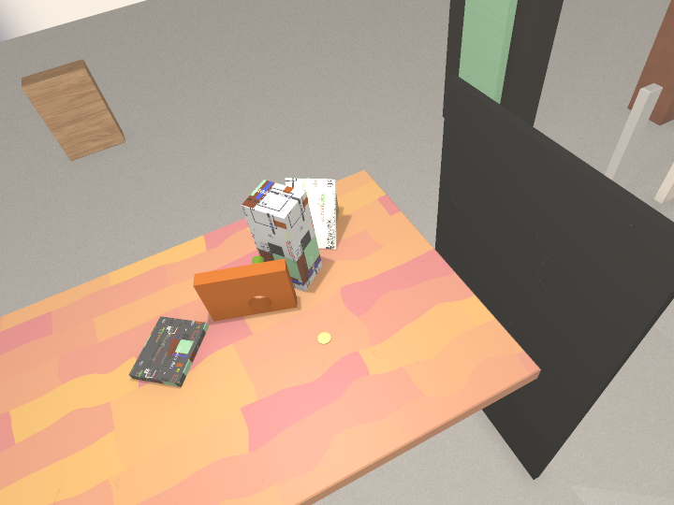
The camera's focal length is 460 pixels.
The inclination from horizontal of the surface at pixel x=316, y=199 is 59°.
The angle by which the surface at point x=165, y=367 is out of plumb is 90°.
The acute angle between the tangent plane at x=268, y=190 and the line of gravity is 90°.
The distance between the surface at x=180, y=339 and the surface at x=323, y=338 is 22.3 cm.
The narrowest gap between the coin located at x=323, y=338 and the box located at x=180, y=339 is 18.0 cm.
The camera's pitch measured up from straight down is 41°.
